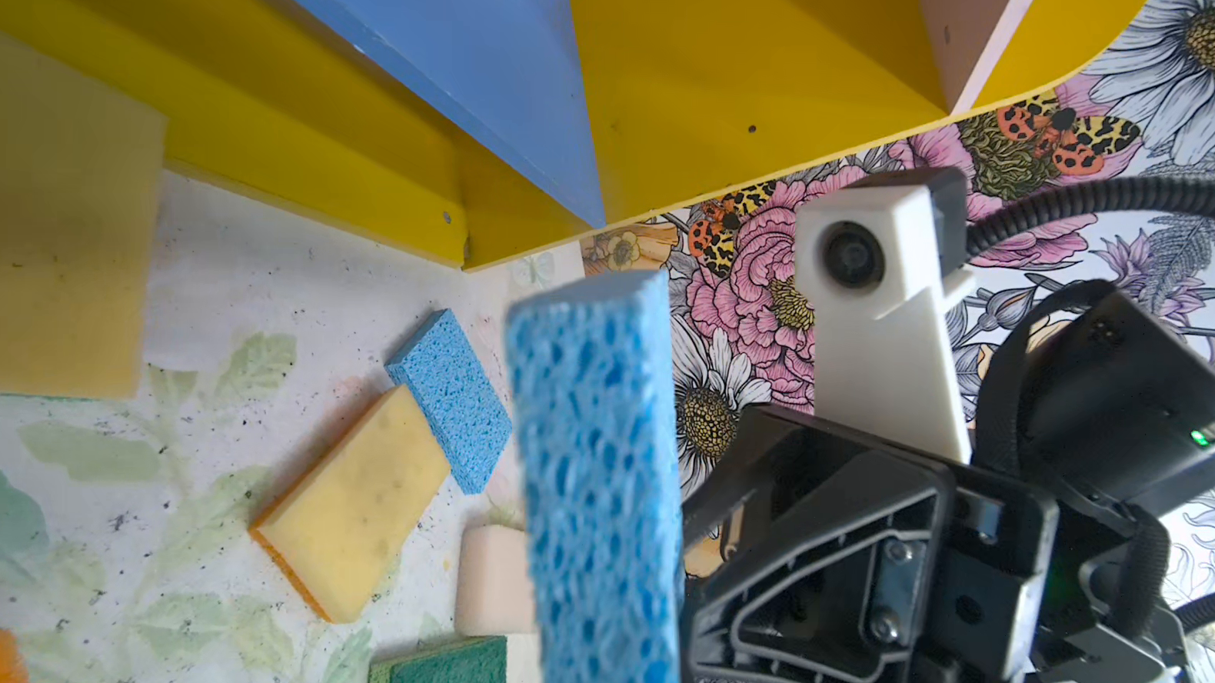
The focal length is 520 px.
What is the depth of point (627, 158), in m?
0.43
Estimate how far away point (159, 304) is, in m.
0.24
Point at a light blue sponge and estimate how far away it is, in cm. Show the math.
Position in the image: (434, 364)
Edges: (414, 334), (496, 463)
Span in pixels = √((496 − 414)² + (463 − 334)²) = 153 px
True span ≈ 12.3 cm
Distance = focal length × true span / span in pixels = 520 × 12.3 / 153 = 41.8 cm
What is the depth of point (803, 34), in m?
0.39
